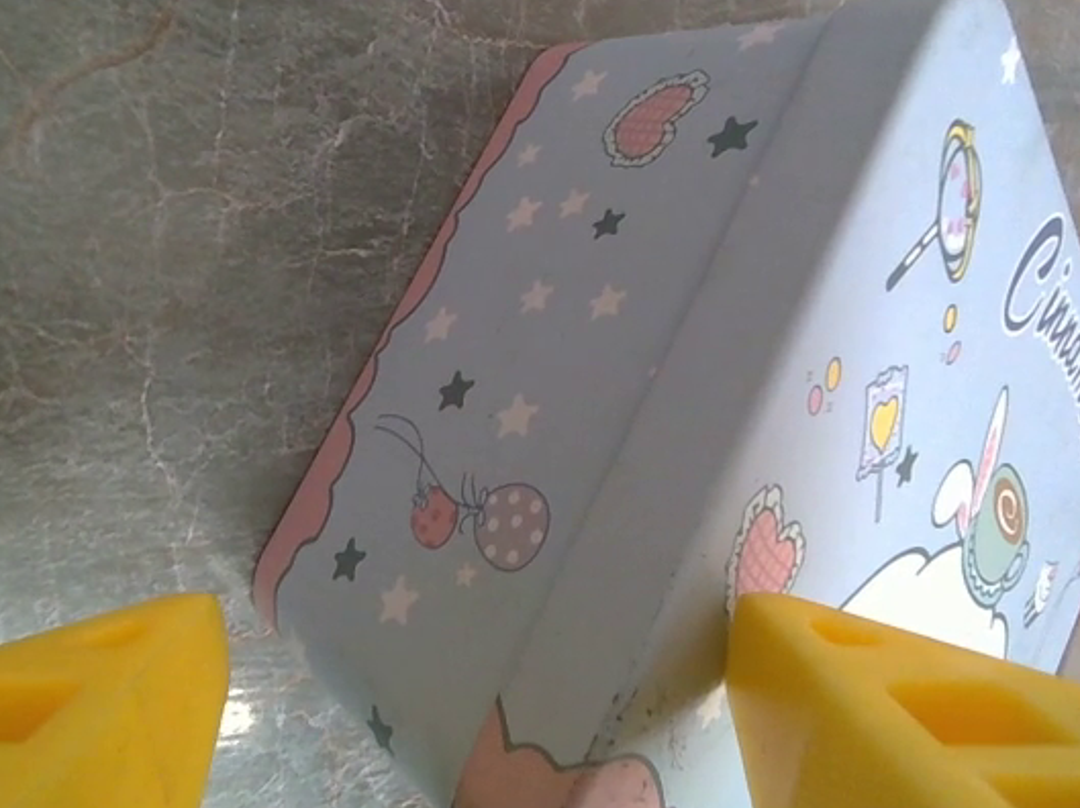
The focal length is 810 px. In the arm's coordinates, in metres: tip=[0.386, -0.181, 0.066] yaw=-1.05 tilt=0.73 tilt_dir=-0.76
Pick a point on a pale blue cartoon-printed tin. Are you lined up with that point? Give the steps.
Pale blue cartoon-printed tin: pixel (748, 323)
Going straight down, the gripper lands at: (473, 631)
Gap right in the image ≈ 0.029 m
Gap up in the image ≈ 0.034 m
Image right, in the arm's axes = (cos(yaw), sin(yaw)) = (cos(-1.05), sin(-1.05)) = (0.498, -0.867)
Image up, in the arm's axes = (-sin(yaw), cos(yaw)) = (0.867, 0.498)
Move = gap right · image right + gap up · image up = 0.029 · (0.498, -0.867) + 0.034 · (0.867, 0.498) = (0.044, -0.008) m
Target = tip + move = (0.386, -0.181) + (0.044, -0.008) = (0.430, -0.189) m
Distance to move = √(0.044² + (-0.008)²) = 0.045 m
Lined up (within 0.02 m)? 0.045 ≥ 0.02, so no
